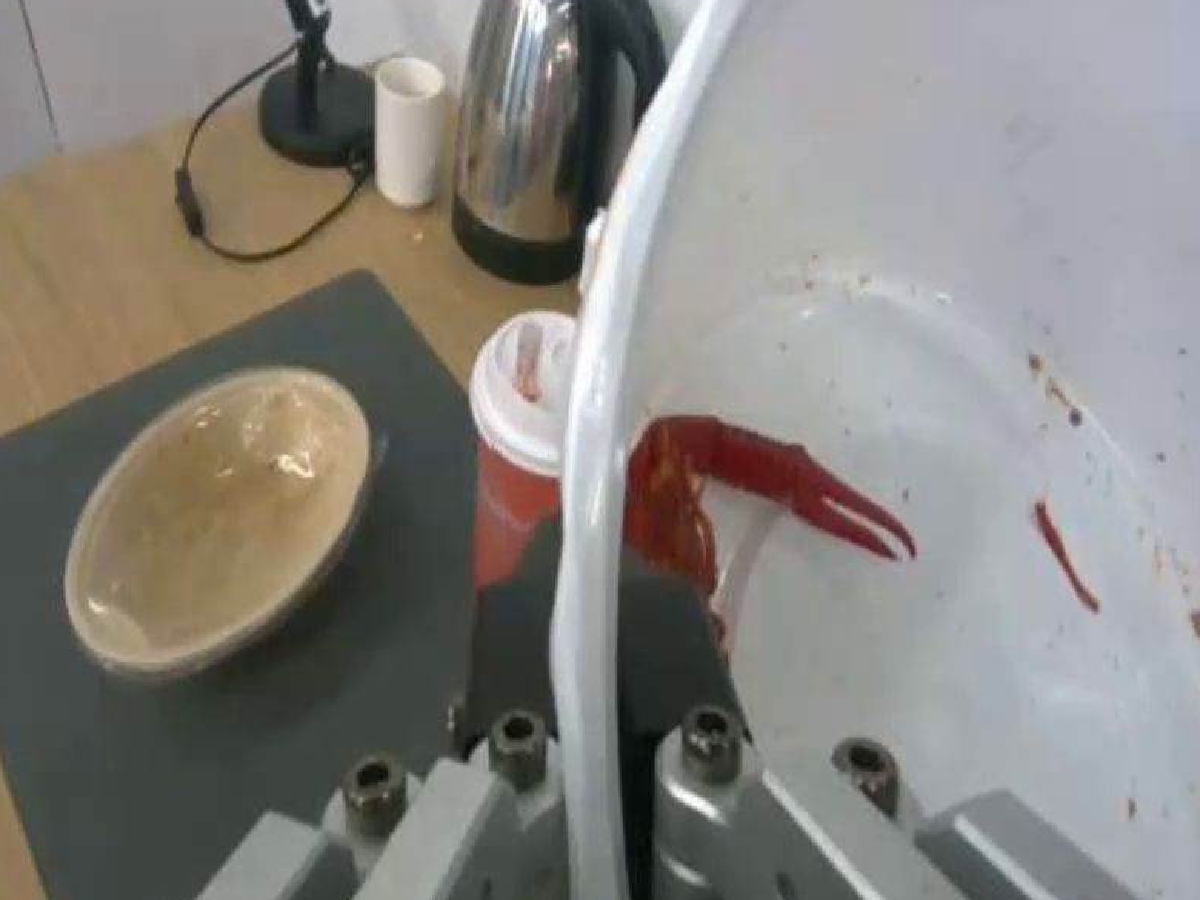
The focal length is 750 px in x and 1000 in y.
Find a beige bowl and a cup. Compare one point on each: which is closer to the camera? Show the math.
Beige bowl: at (228, 506), depth ≈ 54.1 cm
Cup: at (406, 83), depth ≈ 78.2 cm
Comparison: 54.1 < 78.2
Closer: beige bowl
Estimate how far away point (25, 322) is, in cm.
64.9
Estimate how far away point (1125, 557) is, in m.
0.181
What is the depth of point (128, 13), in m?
1.072
